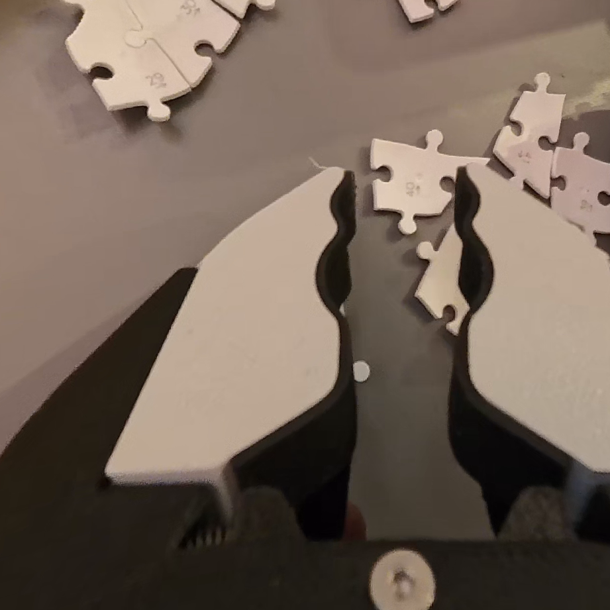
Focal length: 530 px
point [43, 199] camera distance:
6 inches.
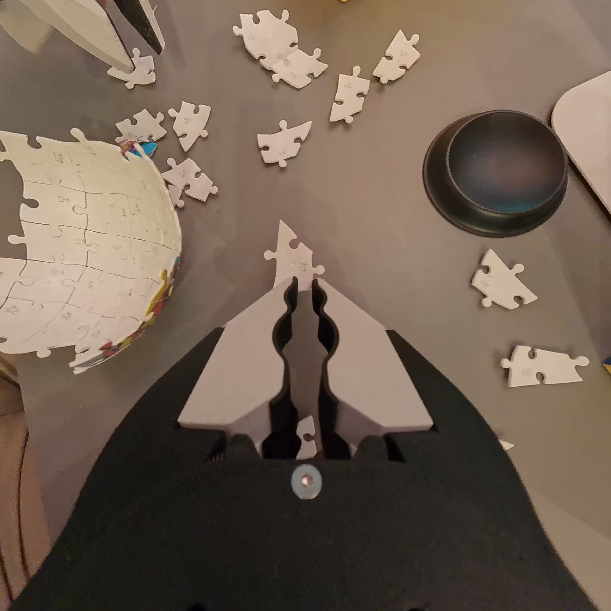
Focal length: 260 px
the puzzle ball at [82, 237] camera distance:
7 inches.
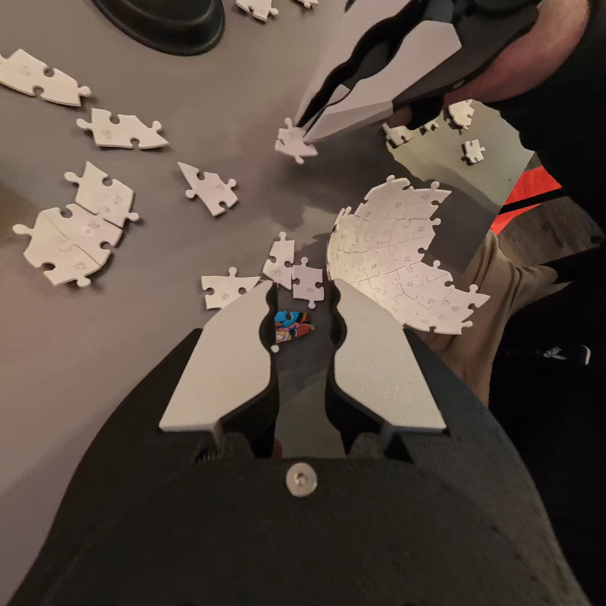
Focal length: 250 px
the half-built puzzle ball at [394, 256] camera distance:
8 inches.
